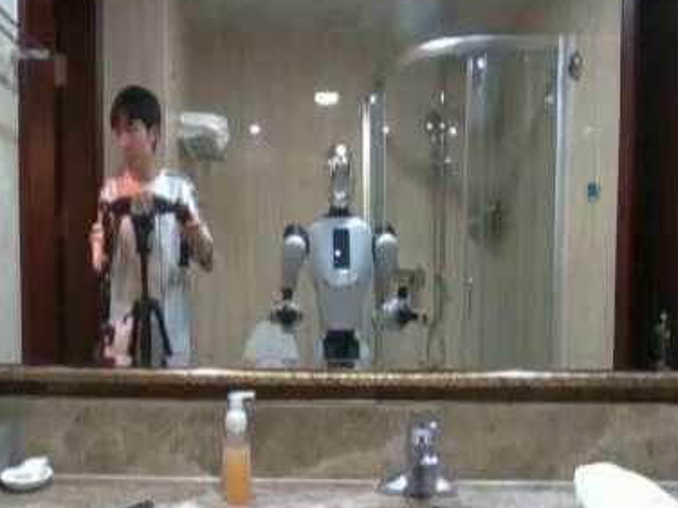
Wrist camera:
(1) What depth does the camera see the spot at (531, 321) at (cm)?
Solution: 311.7 cm or so.
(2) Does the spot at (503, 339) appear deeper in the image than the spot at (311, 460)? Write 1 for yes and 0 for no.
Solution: 1
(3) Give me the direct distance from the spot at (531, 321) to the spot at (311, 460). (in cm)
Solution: Best guess: 220.2 cm.
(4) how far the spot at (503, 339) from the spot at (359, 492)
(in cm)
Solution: 232.3 cm or so.
